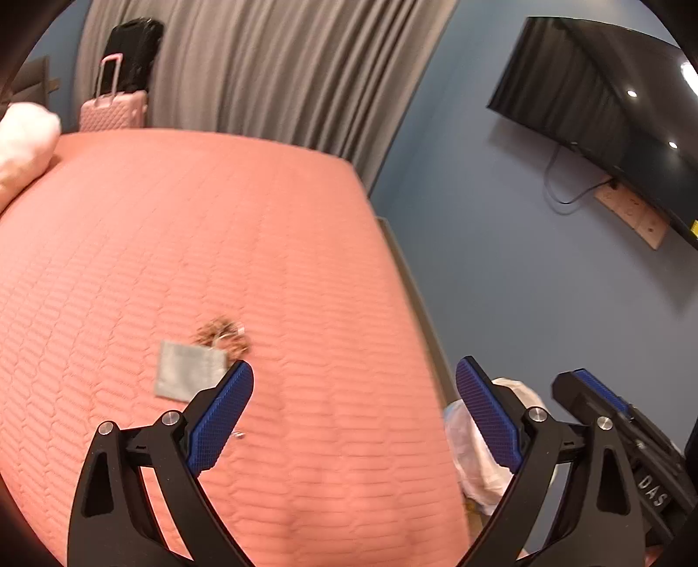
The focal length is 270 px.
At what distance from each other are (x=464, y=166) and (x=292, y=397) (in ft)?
3.90

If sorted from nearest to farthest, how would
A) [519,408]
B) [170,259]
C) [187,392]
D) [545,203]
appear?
[519,408], [187,392], [170,259], [545,203]

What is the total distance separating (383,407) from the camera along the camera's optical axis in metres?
0.34

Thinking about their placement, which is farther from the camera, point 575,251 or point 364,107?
point 364,107

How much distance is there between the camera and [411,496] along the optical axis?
252 mm

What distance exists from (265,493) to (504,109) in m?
1.19

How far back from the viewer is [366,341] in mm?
419

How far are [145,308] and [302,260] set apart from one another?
0.30 meters

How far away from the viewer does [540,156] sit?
686 millimetres

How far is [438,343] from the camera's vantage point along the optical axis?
3.682 ft

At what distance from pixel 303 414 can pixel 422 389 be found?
19.1 centimetres

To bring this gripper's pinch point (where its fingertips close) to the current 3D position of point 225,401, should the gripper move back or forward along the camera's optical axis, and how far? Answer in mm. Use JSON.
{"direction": "back", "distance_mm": 48}

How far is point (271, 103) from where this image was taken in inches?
47.12

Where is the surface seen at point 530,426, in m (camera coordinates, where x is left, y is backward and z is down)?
(-0.055, -0.063, 0.045)

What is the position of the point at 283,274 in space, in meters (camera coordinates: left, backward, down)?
(0.125, -0.461, -0.017)

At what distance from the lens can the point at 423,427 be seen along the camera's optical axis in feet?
1.11

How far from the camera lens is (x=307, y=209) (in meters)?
0.67

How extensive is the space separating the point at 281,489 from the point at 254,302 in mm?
272

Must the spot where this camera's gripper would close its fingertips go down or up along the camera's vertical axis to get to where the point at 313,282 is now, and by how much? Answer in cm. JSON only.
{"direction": "up", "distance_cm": 3.8}

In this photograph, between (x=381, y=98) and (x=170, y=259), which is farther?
(x=381, y=98)

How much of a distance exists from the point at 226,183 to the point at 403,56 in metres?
1.28

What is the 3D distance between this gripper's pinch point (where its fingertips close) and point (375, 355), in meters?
0.29

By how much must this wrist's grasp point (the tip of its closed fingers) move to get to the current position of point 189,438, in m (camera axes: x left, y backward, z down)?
(0.049, 0.071, 0.012)

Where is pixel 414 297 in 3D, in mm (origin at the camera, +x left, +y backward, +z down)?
(-304, -1338, 66)

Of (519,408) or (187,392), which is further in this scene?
(187,392)

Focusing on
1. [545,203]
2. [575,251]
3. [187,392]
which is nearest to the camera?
[187,392]

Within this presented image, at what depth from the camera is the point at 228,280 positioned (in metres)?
0.41
